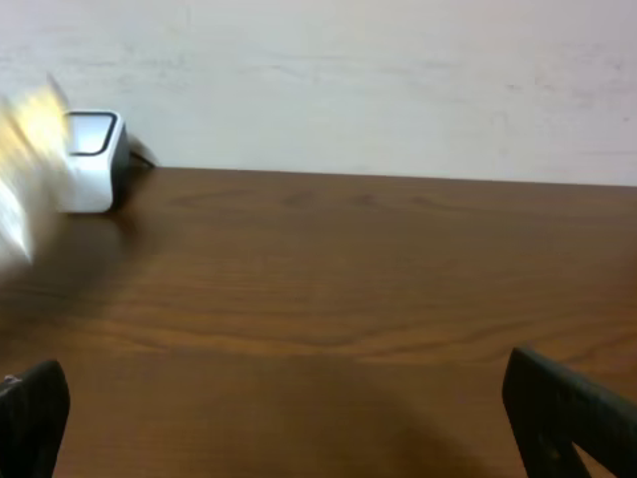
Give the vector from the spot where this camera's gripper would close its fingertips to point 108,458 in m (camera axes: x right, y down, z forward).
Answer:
(-0.113, 0.093, 0.144)

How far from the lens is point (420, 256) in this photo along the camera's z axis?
44.5cm

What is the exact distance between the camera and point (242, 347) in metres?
0.32

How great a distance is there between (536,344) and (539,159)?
355 millimetres

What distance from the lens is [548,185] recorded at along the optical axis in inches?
24.60

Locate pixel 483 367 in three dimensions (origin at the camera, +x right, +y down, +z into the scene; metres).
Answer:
(0.119, 0.093, 0.326)

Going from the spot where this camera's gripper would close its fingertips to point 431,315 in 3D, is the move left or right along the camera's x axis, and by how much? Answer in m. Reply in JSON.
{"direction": "right", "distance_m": 0.103}

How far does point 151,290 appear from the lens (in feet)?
1.20

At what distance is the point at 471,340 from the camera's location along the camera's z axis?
1.142ft

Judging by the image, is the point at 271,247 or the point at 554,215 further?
the point at 554,215

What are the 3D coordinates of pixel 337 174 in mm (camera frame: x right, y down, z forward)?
(25, -90, 608)

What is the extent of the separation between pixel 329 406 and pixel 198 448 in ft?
0.28

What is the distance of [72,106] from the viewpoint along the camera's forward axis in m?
0.55

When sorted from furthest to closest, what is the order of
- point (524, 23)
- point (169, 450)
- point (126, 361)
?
point (524, 23) → point (126, 361) → point (169, 450)

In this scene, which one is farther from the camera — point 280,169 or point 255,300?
point 280,169

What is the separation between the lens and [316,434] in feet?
0.87

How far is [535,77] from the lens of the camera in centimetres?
56.3

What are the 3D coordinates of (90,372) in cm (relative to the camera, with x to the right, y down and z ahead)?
(-16.0, 9.4, 28.7)

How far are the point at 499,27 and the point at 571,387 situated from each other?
1.828 feet

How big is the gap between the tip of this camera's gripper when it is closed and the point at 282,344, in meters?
0.24

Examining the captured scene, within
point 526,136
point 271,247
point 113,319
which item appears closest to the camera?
point 113,319

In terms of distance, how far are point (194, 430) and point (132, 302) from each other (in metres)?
0.14

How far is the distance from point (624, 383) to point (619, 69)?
0.42 metres

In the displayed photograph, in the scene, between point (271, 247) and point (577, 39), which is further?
point (577, 39)

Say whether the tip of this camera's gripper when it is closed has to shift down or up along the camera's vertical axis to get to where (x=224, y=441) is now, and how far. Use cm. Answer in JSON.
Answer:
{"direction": "down", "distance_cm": 8.8}

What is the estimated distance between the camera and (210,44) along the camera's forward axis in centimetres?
52.1

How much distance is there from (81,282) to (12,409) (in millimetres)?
337
